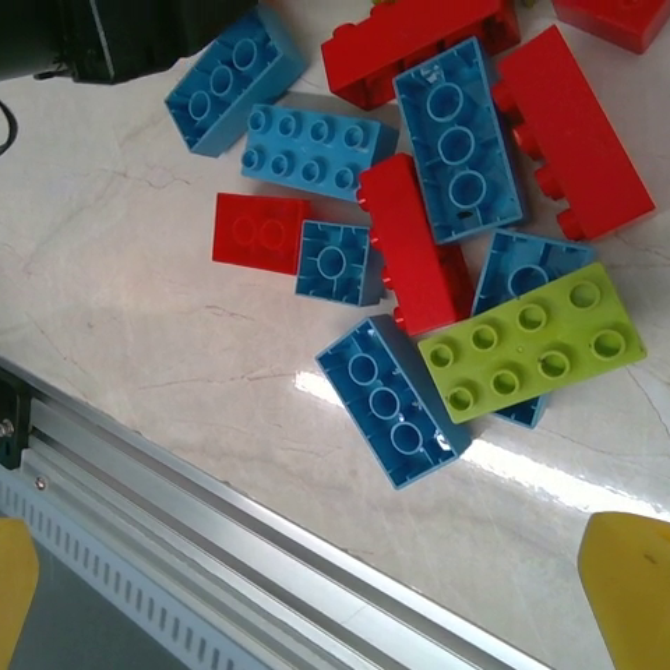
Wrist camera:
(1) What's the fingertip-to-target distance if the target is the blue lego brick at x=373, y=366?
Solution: 14.2 cm.
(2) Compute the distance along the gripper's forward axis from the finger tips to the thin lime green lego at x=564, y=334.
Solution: 8.4 cm.
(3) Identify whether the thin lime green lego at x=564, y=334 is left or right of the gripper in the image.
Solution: Right.
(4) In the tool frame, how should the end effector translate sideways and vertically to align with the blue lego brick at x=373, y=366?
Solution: Right by 3.0 cm, down by 4.0 cm.
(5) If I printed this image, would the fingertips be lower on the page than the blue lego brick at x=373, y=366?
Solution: Yes.
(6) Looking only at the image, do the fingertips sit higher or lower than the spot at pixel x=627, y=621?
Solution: Higher.
